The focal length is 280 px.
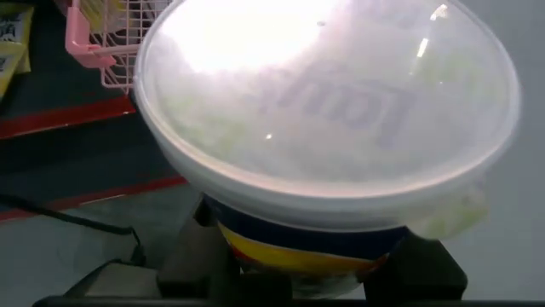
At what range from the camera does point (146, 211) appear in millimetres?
987

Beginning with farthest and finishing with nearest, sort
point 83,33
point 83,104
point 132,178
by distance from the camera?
point 132,178 > point 83,104 > point 83,33

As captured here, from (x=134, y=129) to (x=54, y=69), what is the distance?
378mm

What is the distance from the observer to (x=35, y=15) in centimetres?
62.6

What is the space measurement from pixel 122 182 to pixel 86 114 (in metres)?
0.39

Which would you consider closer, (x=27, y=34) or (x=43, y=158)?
(x=27, y=34)

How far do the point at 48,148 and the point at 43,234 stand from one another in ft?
0.94

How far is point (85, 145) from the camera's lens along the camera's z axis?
94.6cm

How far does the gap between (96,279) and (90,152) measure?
1.433ft

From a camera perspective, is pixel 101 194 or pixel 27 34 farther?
pixel 101 194

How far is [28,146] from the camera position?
0.94 metres

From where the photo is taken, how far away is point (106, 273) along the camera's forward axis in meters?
0.71

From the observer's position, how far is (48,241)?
3.083 feet

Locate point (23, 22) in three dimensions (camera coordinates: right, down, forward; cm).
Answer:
(-53.4, -28.5, 60.4)

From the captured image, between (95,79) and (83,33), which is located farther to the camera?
(95,79)

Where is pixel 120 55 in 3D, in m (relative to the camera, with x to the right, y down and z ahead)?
(-0.198, -0.131, 0.366)

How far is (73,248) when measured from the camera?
0.94 m

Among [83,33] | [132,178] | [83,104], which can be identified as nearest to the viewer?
[83,33]

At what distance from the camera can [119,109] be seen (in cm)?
58.8

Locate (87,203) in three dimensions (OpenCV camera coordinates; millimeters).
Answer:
(-633, 165, 964)

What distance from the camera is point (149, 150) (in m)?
0.94

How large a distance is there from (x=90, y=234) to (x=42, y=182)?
22.6 centimetres

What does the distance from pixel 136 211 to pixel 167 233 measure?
0.452 feet
